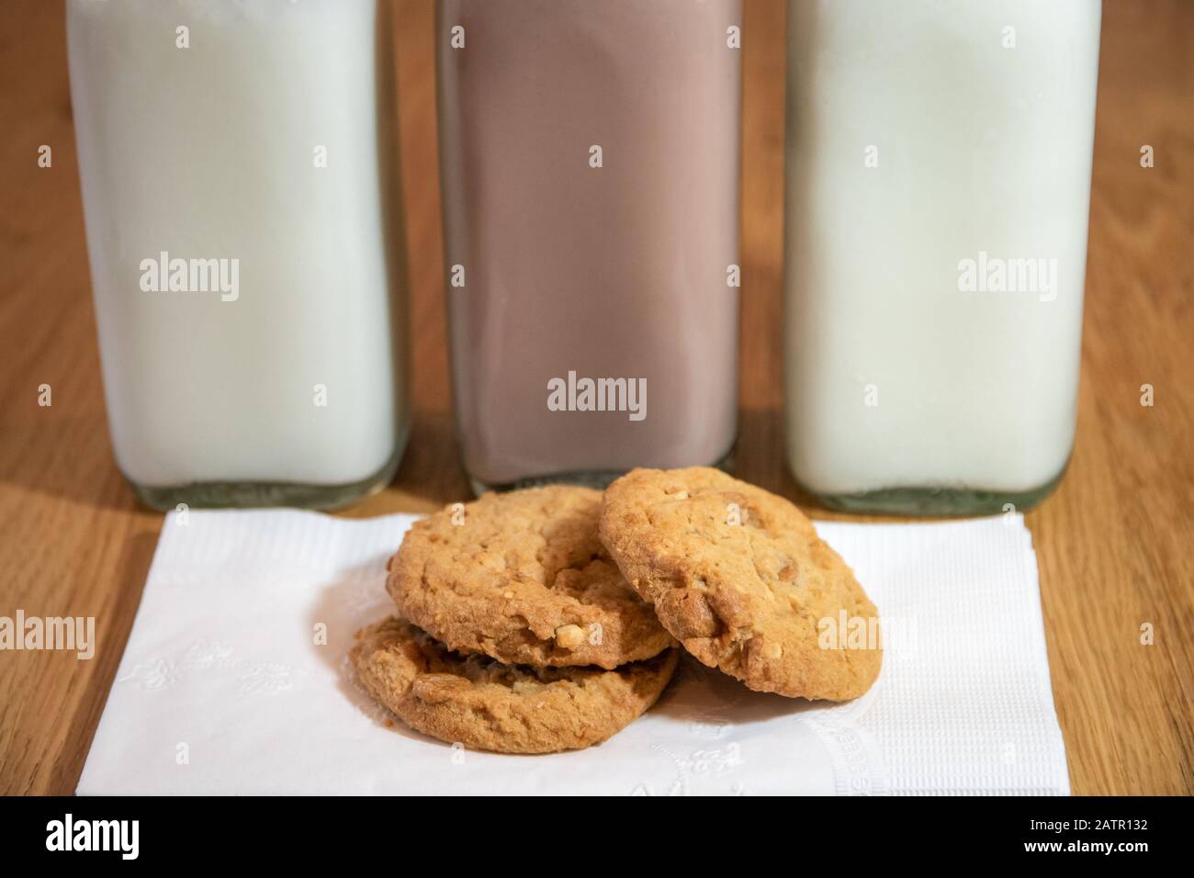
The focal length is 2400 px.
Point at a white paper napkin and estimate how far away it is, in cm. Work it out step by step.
Location: (708, 734)
Opposite edges: (120, 676), (1052, 698)
Size in the image = sqrt((1052 - 120)^2 + (698 - 676)^2) = 932 px
Physical size: about 21.3 cm
Depth = focal length * physical size / size in the image = 2400 * 21.3 / 932 = 54.8 cm
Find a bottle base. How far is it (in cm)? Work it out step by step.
Location: (270, 491)
Opposite edges: (141, 500), (392, 479)
Size in the image = sqrt((392 - 141)^2 + (500 - 479)^2) = 252 px
Physical size: about 6.7 cm
Depth = focal length * physical size / size in the image = 2400 * 6.7 / 252 = 63.8 cm
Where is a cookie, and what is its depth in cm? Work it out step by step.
Location: (501, 694)
Opposite edges: (357, 672), (646, 708)
Size in the image = sqrt((646 - 357)^2 + (708 - 672)^2) = 291 px
Physical size: about 6.5 cm
Depth = focal length * physical size / size in the image = 2400 * 6.5 / 291 = 53.6 cm
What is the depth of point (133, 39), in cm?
56.9
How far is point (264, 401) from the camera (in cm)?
61.6
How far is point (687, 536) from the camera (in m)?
0.54
